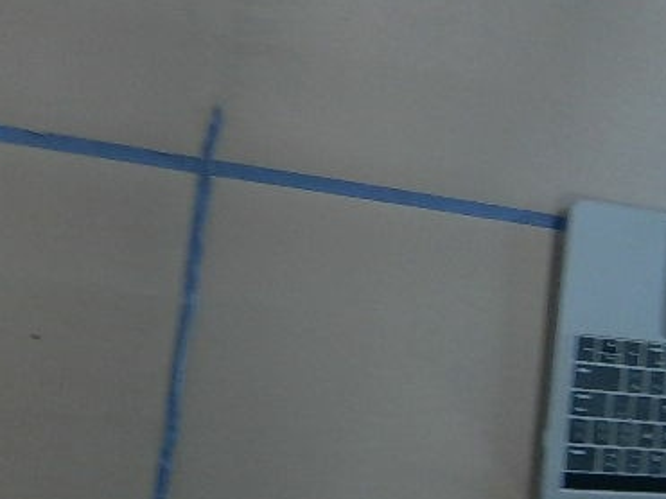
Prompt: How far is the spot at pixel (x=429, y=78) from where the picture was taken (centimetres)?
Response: about 57.0 cm

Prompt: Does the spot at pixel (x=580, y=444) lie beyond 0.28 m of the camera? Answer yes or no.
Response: yes

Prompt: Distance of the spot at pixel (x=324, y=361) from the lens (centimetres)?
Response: about 52.4 cm

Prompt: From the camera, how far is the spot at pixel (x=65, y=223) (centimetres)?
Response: about 47.0 cm

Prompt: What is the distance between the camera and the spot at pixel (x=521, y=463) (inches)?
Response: about 22.5 in

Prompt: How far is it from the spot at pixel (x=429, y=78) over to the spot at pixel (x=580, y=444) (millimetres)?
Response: about 267 mm

